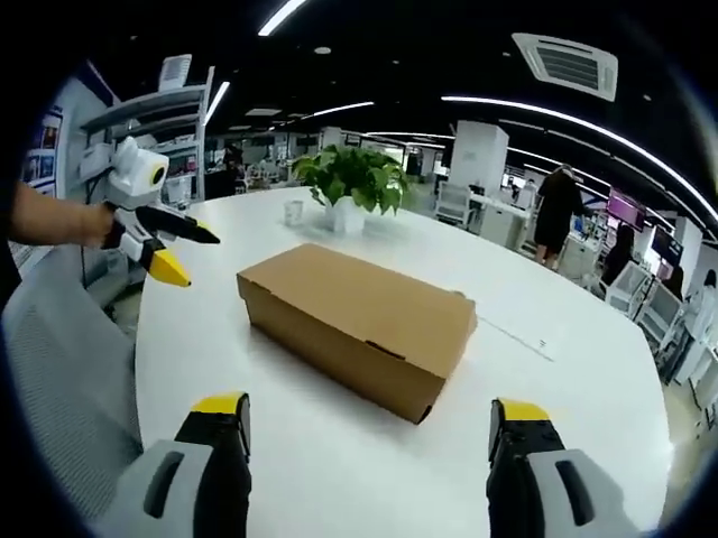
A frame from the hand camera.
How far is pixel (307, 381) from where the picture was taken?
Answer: approximately 27.0 centimeters
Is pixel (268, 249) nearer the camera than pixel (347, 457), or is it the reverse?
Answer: pixel (347, 457)
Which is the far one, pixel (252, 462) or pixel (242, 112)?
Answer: pixel (242, 112)
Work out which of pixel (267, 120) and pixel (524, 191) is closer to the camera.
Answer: pixel (524, 191)
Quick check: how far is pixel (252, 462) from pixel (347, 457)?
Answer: approximately 9.6 centimeters
